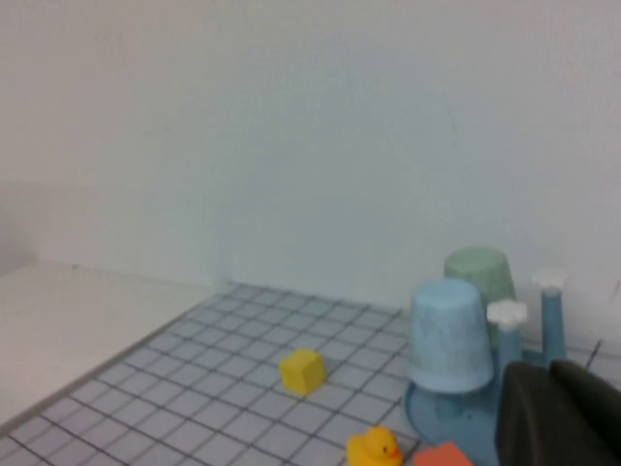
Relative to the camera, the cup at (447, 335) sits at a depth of 460 millimetres.
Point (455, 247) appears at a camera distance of 618 millimetres.
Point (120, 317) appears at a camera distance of 819 millimetres.
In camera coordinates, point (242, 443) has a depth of 535 millimetres.
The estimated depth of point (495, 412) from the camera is 504 millimetres.
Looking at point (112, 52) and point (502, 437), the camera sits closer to point (502, 437).
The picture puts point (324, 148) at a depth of 657 millimetres.
